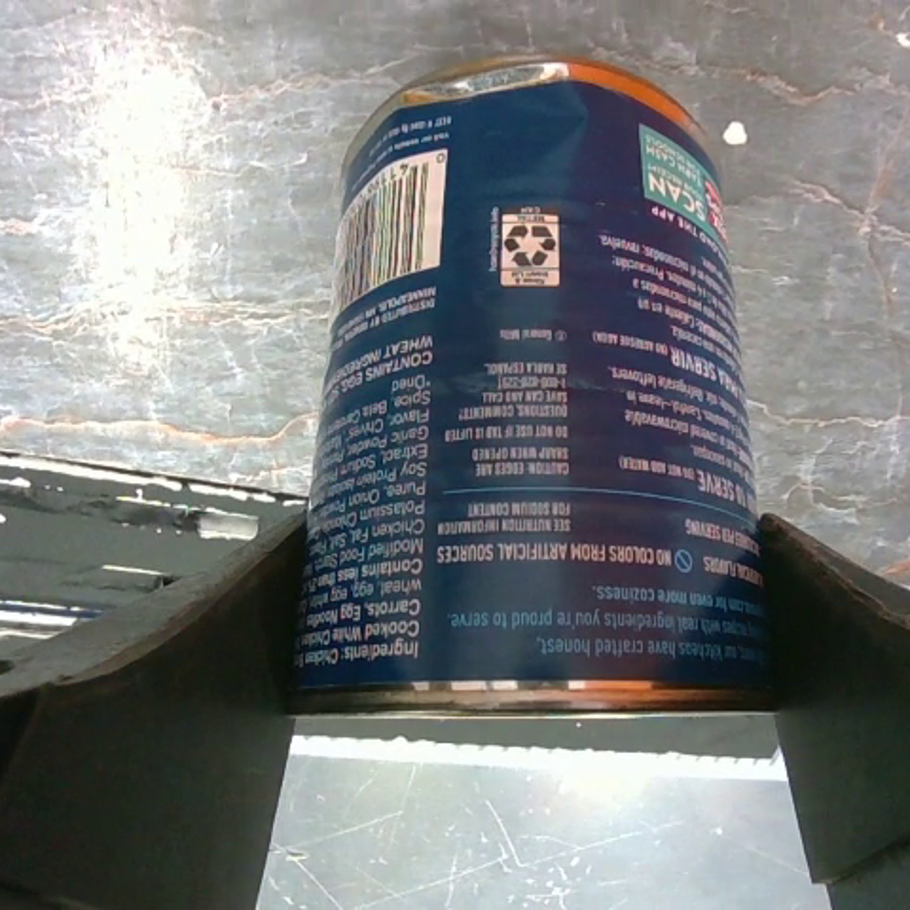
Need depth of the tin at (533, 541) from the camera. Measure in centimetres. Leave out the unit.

10.0

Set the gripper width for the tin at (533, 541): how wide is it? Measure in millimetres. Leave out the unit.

73

